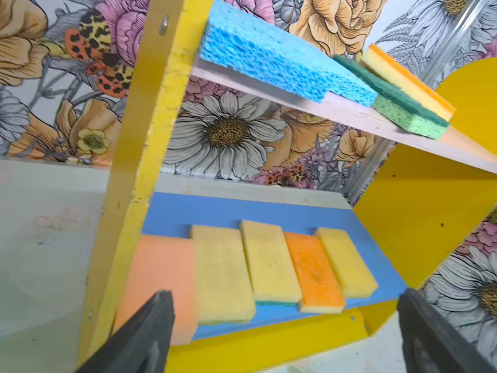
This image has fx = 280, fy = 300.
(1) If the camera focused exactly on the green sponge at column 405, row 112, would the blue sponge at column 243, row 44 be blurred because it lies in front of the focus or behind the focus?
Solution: in front of the focus
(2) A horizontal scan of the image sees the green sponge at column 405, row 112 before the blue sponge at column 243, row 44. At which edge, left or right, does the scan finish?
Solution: left
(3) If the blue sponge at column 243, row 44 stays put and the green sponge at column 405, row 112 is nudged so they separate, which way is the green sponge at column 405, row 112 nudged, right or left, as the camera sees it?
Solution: right
